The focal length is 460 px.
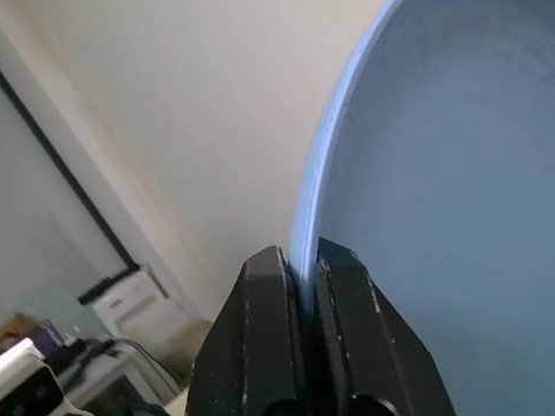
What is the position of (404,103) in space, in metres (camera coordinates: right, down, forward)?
(0.035, -0.029, 0.132)

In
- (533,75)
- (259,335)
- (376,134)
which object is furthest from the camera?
(533,75)

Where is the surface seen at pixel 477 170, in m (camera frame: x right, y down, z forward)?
(0.063, -0.012, 0.150)

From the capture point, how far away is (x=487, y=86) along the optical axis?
153 millimetres

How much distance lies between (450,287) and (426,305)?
1.3 centimetres

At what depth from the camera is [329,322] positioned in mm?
70

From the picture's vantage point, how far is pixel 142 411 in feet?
1.03

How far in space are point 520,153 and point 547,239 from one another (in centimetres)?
3.4

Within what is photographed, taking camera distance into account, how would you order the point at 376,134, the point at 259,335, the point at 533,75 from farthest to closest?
1. the point at 533,75
2. the point at 376,134
3. the point at 259,335

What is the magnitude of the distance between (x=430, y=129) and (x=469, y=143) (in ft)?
0.06

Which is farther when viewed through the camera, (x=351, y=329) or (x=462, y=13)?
(x=462, y=13)

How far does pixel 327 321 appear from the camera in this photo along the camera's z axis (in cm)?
7.1

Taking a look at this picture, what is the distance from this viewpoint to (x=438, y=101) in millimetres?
141

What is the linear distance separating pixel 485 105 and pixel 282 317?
0.12m

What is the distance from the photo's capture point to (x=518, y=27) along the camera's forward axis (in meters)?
0.15

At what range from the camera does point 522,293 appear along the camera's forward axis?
16.2cm

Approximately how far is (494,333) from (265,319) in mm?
115

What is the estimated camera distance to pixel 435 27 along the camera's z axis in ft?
0.43

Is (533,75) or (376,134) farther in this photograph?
(533,75)

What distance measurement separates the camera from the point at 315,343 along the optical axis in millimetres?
76

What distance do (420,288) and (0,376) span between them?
281mm

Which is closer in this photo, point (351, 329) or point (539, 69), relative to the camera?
point (351, 329)

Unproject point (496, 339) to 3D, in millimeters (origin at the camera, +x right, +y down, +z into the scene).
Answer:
(72, 44, 154)
